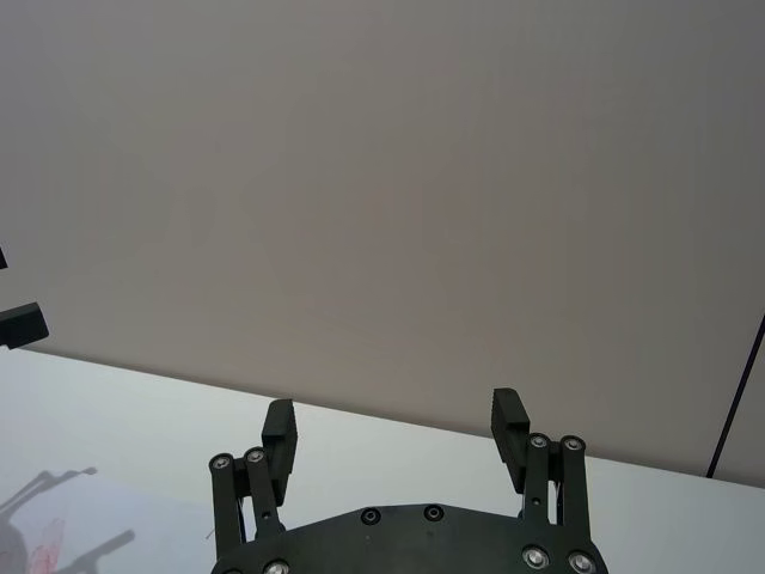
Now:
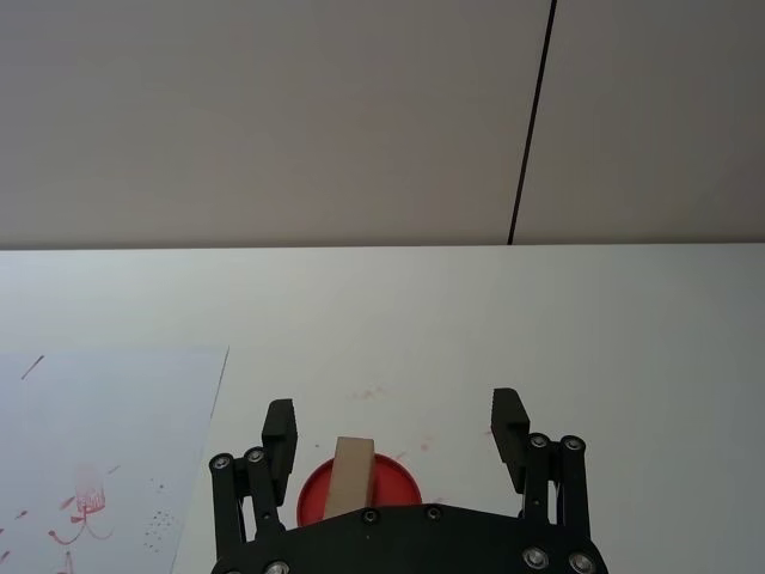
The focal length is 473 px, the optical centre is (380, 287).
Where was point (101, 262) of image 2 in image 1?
hidden
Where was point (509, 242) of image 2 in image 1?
[708, 474]
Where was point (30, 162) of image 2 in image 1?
[248, 319]
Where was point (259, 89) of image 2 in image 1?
[460, 289]
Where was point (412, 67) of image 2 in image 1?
[619, 290]
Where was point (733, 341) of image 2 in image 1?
out of view
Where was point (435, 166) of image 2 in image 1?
[628, 383]
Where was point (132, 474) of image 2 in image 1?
out of view
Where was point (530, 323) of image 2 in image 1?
out of view
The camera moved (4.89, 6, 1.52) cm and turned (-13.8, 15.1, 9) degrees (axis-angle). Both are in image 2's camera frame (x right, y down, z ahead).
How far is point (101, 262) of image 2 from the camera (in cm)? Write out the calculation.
In image 1: hidden, so can't triangulate
Depth: about 42.2 cm
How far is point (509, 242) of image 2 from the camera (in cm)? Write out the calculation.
In image 1: (708, 474)
Lens distortion: small
Without the rotation = (708, 474) rotated by (13.8, -15.1, -9) degrees = (551, 302)
Shift in y = 302 - 242 = 60 px
Pixels from centre = 302 - 287 = 15 px
Depth = (focal length * move down - pixels from centre * move ahead) / shift = (473 * 6 - 15 * 1.52) / 60 = (2838 - 22.8) / 60 = 2815.2 / 60 = 46.9 cm
